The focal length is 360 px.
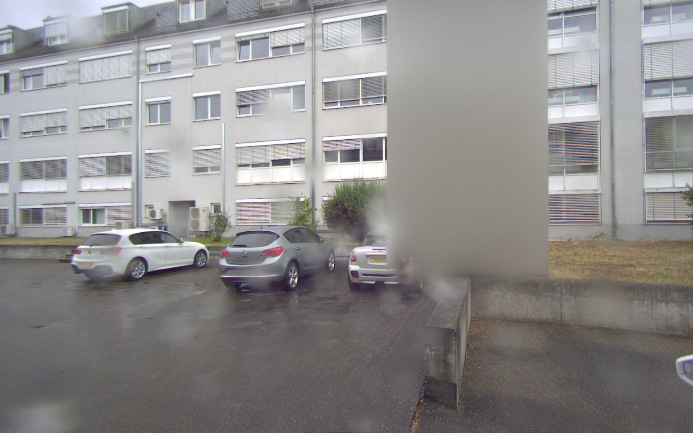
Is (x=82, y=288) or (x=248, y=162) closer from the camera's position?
(x=82, y=288)

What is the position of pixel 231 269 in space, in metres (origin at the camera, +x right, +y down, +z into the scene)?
(-2.65, 1.08, 7.99)

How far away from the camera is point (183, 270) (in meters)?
11.9

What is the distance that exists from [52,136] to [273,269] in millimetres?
24722

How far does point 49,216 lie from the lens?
23.8m

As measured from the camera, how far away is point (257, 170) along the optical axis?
2012 cm

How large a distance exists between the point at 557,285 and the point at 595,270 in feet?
4.47

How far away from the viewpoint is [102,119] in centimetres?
2276

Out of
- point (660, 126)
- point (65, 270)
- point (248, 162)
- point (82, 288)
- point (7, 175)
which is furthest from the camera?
point (7, 175)

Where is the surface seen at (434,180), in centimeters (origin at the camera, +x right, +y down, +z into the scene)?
(421, -180, 1755)

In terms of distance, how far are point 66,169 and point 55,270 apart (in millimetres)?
15259

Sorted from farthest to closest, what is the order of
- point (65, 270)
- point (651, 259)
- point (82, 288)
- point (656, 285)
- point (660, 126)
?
1. point (660, 126)
2. point (65, 270)
3. point (82, 288)
4. point (651, 259)
5. point (656, 285)

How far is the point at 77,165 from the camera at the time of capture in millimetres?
23250

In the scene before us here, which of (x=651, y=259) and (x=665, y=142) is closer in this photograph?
(x=651, y=259)

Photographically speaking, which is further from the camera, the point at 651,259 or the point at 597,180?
the point at 597,180

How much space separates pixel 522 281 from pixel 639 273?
2.05 m

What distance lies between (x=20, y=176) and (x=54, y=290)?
23.0 m

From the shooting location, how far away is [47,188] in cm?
2397

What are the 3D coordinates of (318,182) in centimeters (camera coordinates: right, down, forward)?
(-161, -188, 1901)

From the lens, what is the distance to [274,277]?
7.95m

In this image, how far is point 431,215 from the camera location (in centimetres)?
1755

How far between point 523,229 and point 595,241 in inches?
173

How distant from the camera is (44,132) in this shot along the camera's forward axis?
23.8m
